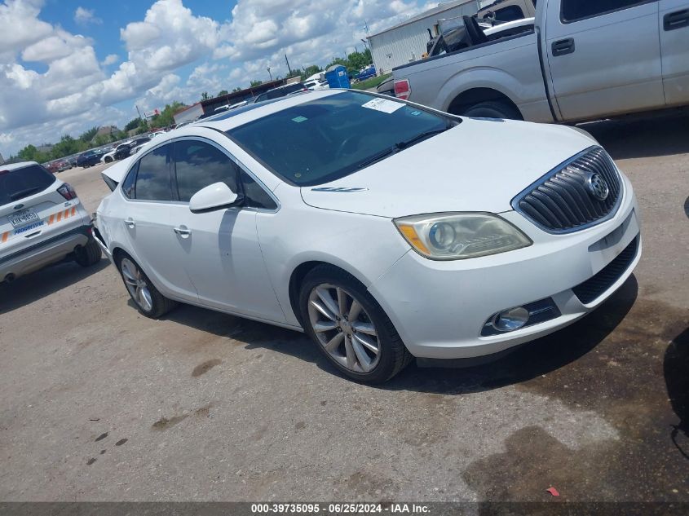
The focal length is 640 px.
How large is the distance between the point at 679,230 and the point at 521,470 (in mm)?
2904

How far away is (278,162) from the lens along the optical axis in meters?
4.17

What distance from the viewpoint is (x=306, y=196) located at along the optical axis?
3.80 meters

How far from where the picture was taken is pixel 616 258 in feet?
11.6

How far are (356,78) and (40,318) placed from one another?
68995mm

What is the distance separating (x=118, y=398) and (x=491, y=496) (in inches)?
121

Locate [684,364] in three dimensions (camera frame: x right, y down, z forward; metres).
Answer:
(1.70, 0.53, 3.18)

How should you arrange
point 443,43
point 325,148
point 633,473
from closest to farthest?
point 633,473, point 325,148, point 443,43

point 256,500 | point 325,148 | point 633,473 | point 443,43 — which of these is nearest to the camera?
point 633,473

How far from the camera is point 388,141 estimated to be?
440 centimetres

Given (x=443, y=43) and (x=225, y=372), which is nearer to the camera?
(x=225, y=372)

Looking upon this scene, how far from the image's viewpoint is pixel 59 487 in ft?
12.4

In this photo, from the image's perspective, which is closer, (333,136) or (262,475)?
(262,475)

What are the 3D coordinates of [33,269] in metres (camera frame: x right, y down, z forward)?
(-4.12, 0.15, 8.43)

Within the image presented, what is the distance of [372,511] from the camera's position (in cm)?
282

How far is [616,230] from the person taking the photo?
11.3 ft

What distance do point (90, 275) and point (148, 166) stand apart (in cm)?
420

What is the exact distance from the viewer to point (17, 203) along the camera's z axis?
322 inches

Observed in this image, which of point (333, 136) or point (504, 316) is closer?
point (504, 316)

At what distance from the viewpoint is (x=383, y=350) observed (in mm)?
3539

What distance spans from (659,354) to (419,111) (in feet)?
8.33

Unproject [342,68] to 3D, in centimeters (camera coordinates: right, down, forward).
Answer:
(-9, -990, 3316)

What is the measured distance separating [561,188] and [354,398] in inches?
65.5
